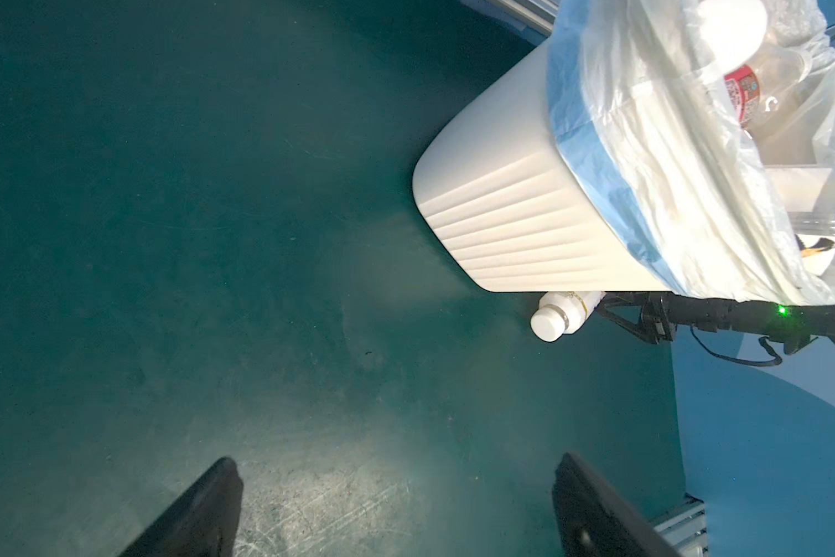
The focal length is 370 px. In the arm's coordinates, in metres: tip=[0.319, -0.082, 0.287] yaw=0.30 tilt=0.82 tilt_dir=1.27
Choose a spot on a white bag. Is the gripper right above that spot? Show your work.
White bag: at (659, 151)
Going straight down, the gripper lands at: (235, 354)
Offset right in the picture ≈ 0.182 m
Offset up in the picture ≈ 0.118 m
Picture right, in the arm's axes = (cos(yaw), sin(yaw)) = (cos(0.30), sin(0.30)) = (0.955, 0.296)
Picture up, in the arm's axes = (-sin(yaw), cos(yaw)) = (-0.296, 0.955)
Move = offset right × picture right + offset up × picture up = 0.182 × (0.955, 0.296) + 0.118 × (-0.296, 0.955) = (0.139, 0.167) m
Target = tip + move = (0.319, -0.082) + (0.139, 0.167) = (0.458, 0.085) m
Length of the move = √(0.139² + 0.167²) = 0.217 m
Lined up (within 0.02 m)? 0.217 ≥ 0.02, so no
